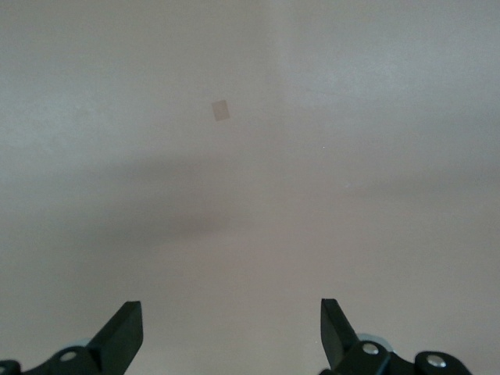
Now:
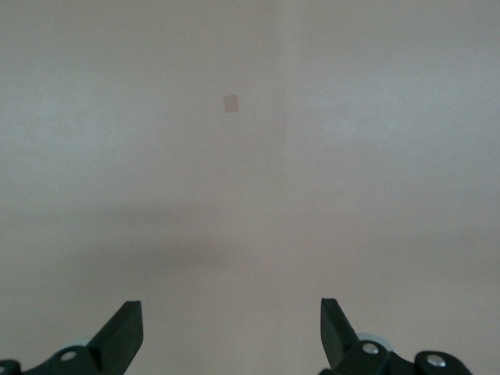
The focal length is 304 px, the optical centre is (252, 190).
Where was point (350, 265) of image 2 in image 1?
[362, 265]
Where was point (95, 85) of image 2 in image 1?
[69, 105]
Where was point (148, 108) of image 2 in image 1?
[130, 124]
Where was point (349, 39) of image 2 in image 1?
[347, 23]
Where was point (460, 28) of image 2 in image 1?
out of view
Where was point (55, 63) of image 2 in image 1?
[19, 84]
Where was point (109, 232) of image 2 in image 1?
[110, 257]
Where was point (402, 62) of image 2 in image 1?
[409, 44]
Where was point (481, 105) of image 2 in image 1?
[499, 84]
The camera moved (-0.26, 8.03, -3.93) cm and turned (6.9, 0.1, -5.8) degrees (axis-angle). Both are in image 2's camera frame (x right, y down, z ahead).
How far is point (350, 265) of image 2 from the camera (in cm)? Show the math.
In image 1: (362, 265)
Lens distortion: small
Without the rotation = (362, 265) rotated by (-6.9, -0.1, 5.8) degrees = (355, 316)
Shift in y = 316 - 265 = 51 px
Pixels from centre = 316 - 190 = 126 px
Depth = (focal length × move down - pixels from centre × move ahead) / shift = (304 × 8.03 - 126 × (-3.93)) / 51 = (2441.12 - (-495.18)) / 51 = 2936.3 / 51 = 57.6 cm
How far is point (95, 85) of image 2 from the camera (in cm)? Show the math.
In image 1: (69, 105)
Lens distortion: small
Without the rotation = (69, 105) rotated by (-6.9, -0.1, 5.8) degrees = (81, 126)
Shift in y = 126 - 85 = 41 px
Pixels from centre = 126 - 190 = -64 px
Depth = (focal length × move down - pixels from centre × move ahead) / shift = (304 × 8.03 - (-64) × (-3.93)) / 41 = (2441.12 - 251.52) / 41 = 2189.6 / 41 = 53.4 cm
